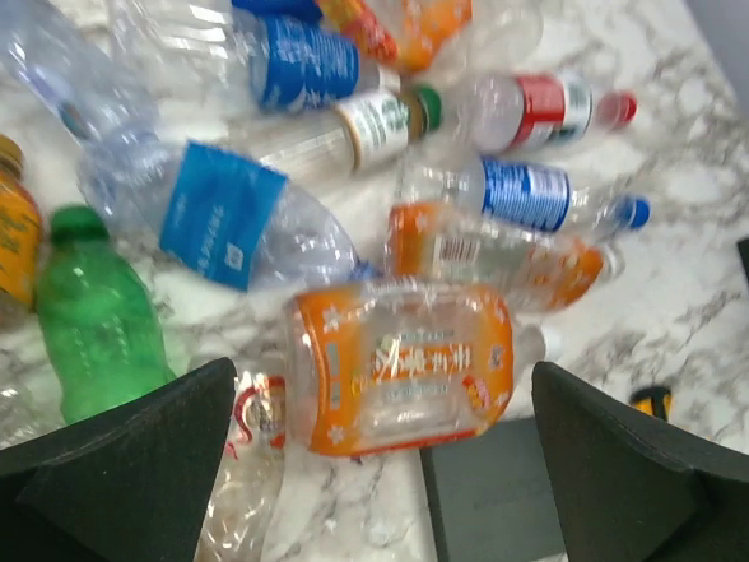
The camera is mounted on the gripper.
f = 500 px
[request] To protect a centred gripper from the green bottle at <93, 306>, on which side should a bumper pad go, right or left?
[reply] left
[request] Assuming x increases rightward, does the orange-banded bottle at <17, 221> have a larger x-coordinate than the image's centre pixel?
[reply] no
[request] If the gripper's lateral error is its position minus the green bottle at <93, 306>'s, with rightward positive in the camera view, is that error positive or negative?
[reply] positive
